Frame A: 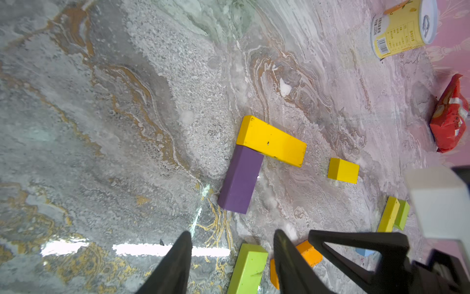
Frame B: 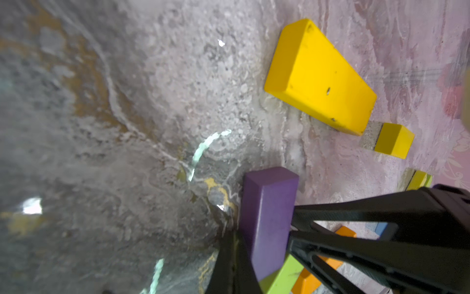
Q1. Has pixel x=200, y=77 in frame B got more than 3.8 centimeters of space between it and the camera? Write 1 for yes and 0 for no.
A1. 1

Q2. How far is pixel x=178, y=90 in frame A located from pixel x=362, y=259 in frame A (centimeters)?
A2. 44.2 centimeters

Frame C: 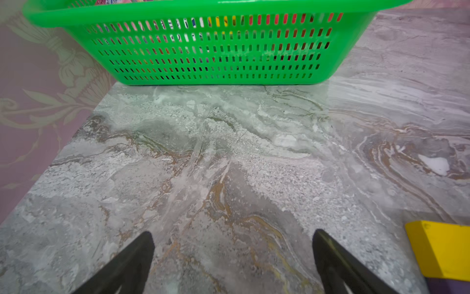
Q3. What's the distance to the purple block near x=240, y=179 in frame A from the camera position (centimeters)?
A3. 16.2 centimeters

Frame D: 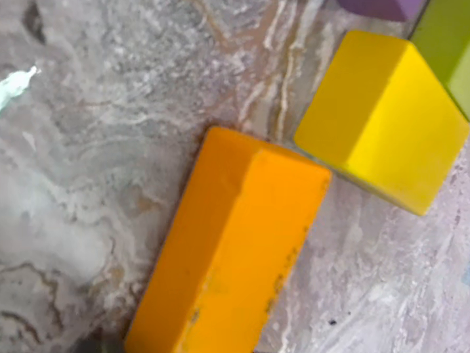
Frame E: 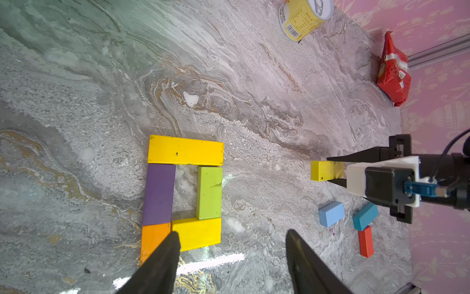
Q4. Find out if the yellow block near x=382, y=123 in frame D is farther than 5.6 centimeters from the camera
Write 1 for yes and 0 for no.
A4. 1

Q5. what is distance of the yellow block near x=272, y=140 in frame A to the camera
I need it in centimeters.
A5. 17.9 centimeters

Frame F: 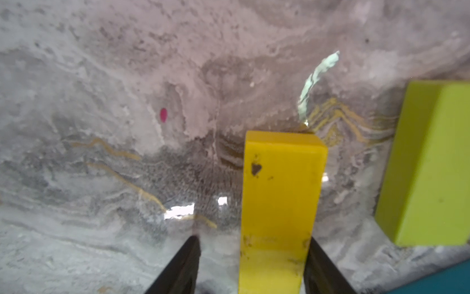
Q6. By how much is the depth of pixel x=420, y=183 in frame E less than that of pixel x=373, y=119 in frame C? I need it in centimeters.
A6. 3.1 centimeters

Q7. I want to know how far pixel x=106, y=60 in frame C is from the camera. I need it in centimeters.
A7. 19.1 centimeters

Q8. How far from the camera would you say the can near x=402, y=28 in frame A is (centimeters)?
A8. 26.1 centimeters

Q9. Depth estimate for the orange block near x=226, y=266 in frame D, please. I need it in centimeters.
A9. 9.4 centimeters

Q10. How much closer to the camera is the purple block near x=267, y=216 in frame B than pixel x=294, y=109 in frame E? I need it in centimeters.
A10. 23.4 centimeters

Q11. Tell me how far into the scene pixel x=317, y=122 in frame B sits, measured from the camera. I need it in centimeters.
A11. 11.4 centimeters

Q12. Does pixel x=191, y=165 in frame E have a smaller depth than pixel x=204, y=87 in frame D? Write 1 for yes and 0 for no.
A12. 0

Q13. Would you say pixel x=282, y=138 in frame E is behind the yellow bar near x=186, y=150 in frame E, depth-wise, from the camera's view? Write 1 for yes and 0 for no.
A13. 1

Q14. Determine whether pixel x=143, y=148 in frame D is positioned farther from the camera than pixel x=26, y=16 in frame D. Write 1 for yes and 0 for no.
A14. 1

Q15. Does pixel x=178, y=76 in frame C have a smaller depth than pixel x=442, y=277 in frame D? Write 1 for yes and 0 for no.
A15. 1

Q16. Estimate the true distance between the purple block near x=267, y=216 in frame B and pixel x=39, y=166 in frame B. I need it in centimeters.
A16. 8.8 centimeters

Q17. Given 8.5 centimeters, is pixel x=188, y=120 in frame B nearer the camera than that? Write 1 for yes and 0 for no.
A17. 1

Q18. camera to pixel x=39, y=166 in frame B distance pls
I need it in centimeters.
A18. 4.8 centimeters

